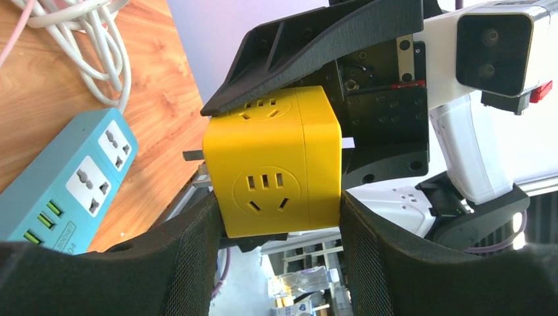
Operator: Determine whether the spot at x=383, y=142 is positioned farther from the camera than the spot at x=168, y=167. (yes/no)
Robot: no
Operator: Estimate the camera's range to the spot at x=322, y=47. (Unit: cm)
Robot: 13.6
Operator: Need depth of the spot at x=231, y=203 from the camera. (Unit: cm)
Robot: 13.2
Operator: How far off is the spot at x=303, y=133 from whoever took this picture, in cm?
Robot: 11.7
